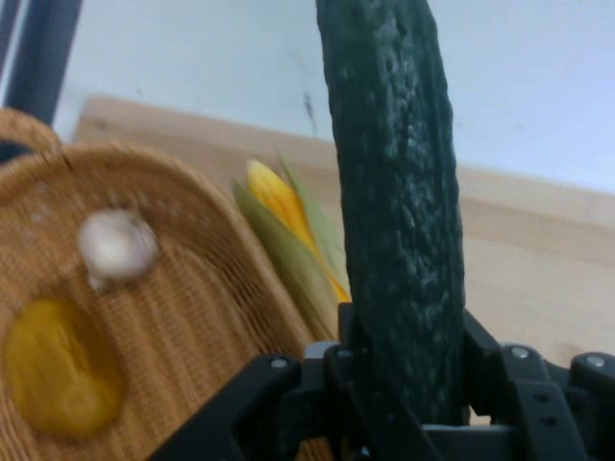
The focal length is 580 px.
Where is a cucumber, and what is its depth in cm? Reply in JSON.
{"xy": [399, 192], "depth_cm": 14.0}
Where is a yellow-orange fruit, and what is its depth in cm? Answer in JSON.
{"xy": [61, 369], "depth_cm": 33.5}
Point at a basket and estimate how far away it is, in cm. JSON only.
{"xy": [193, 270], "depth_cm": 38.1}
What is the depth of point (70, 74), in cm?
46.5
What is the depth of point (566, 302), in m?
0.346
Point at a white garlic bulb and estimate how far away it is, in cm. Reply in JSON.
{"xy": [118, 245], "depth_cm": 36.6}
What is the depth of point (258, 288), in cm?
33.8
